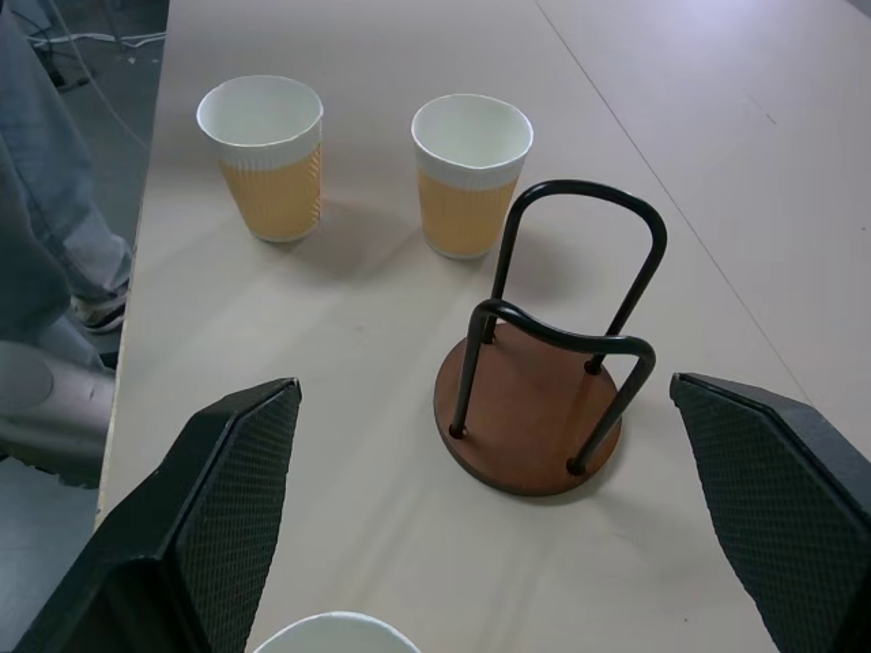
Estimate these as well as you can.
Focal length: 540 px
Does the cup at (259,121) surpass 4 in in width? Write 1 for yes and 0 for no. 0
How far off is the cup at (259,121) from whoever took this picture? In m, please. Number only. 0.345
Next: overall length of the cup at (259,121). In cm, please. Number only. 10.0
